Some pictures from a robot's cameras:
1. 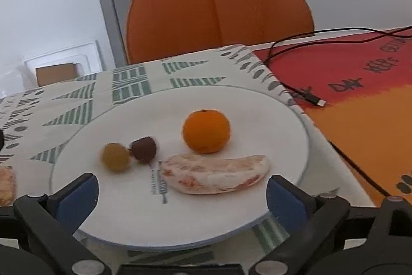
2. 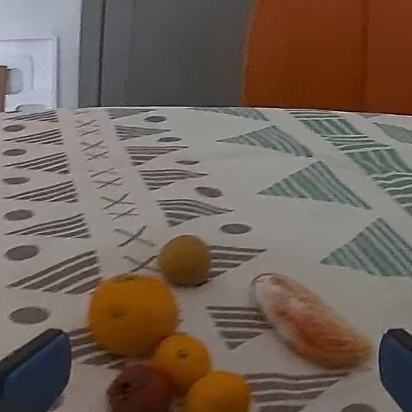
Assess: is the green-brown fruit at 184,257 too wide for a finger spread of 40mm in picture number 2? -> Nope.
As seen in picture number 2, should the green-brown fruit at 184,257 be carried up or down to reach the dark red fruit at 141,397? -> Down.
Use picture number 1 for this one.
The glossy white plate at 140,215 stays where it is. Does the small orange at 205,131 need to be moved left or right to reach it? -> Left.
